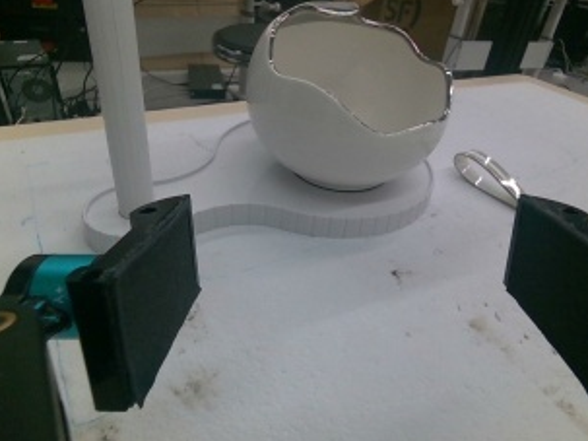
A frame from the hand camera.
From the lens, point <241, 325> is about 0.205 metres away.
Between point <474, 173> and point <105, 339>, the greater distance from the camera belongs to point <474, 173>.
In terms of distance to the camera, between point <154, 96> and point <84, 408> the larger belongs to point <154, 96>.
